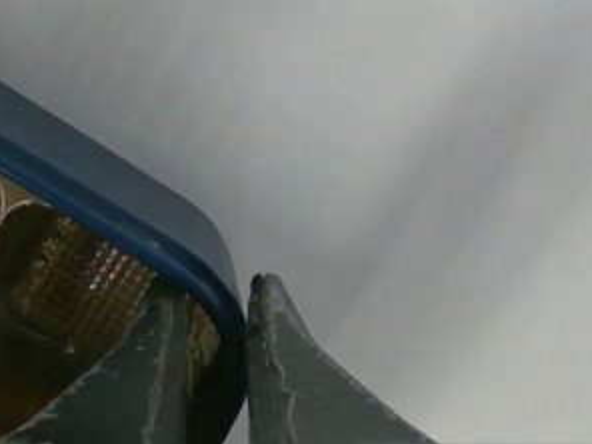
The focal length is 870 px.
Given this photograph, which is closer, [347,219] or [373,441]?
[373,441]

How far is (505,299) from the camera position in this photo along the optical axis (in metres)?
0.20

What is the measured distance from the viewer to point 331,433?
8.2cm

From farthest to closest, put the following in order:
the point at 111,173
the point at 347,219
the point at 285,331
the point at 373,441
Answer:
the point at 347,219 → the point at 111,173 → the point at 285,331 → the point at 373,441

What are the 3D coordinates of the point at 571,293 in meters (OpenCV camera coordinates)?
(0.061, 0.016, 0.200)

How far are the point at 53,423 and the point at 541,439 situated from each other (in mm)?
150

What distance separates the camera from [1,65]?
17.5cm

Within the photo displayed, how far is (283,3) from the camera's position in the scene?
18.0 centimetres

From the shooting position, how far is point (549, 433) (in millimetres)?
206

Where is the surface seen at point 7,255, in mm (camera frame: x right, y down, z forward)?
(-58, 7, 168)

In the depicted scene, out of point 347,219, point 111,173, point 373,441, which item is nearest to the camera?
point 373,441

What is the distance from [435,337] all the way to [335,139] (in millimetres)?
50

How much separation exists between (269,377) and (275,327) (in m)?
0.02

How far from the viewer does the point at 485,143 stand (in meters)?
0.19

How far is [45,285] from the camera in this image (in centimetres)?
17.2

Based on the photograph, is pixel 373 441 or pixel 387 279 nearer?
pixel 373 441

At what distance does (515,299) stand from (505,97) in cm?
4.5

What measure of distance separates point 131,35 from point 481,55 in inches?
2.94

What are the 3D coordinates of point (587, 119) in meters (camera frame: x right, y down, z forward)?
(0.063, -0.023, 0.193)

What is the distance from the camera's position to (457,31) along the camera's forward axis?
0.611 ft

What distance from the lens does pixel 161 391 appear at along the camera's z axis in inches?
3.65

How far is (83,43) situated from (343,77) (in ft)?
0.18
